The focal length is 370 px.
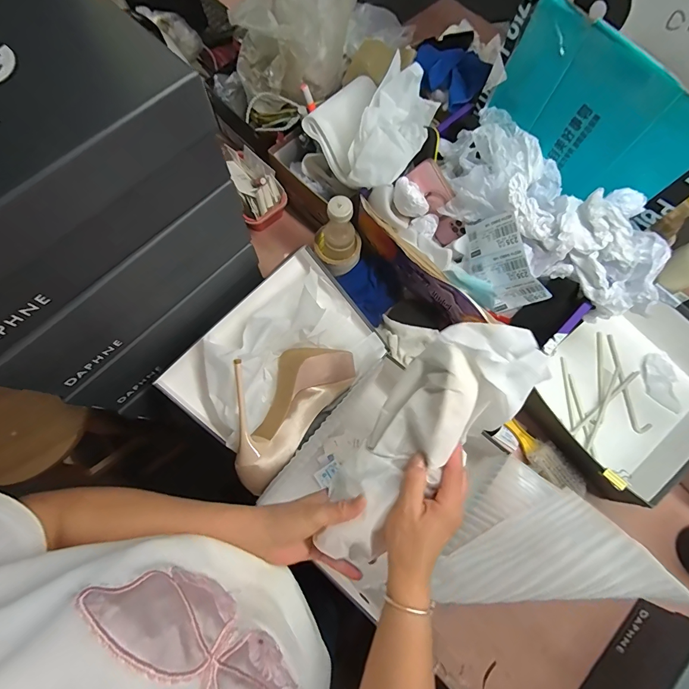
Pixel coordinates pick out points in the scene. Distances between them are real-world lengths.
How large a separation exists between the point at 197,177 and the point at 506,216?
0.410 meters

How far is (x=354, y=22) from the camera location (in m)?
0.730

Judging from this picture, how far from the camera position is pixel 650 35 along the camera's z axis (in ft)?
1.459

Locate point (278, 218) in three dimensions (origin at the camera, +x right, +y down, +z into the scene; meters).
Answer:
(-0.139, -0.265, 0.760)

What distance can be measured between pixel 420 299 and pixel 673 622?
0.593m

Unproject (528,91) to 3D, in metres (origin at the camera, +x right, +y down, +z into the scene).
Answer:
(0.297, -0.411, 0.589)

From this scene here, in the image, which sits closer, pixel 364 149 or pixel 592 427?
pixel 364 149

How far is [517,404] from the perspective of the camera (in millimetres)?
411

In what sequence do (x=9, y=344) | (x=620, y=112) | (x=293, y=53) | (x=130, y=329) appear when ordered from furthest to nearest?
1. (x=293, y=53)
2. (x=620, y=112)
3. (x=130, y=329)
4. (x=9, y=344)

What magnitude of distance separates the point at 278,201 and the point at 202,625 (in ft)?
2.129

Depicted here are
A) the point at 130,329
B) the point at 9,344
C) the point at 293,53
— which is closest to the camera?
the point at 9,344

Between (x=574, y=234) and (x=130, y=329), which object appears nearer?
(x=130, y=329)

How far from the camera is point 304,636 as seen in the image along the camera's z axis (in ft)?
1.328

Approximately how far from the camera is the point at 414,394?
1.288 ft

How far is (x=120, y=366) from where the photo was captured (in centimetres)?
46.3

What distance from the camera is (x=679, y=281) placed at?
0.617 m

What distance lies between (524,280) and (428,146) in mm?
278

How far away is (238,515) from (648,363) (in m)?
0.754

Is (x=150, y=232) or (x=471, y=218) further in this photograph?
(x=471, y=218)

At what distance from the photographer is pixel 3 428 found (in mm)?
723

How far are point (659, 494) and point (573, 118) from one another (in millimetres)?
582

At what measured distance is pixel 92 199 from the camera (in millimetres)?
283

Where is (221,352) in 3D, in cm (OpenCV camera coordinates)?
(-17.9, 1.1, 52.8)
